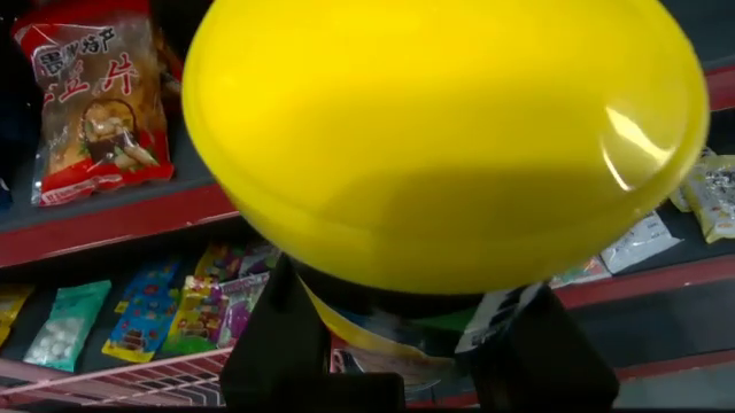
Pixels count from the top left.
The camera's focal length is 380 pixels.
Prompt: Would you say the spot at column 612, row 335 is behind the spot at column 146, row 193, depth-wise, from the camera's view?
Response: Yes

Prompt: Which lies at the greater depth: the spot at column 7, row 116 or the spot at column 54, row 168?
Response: The spot at column 7, row 116.

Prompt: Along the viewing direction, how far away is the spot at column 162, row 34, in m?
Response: I'd say 0.503 metres.

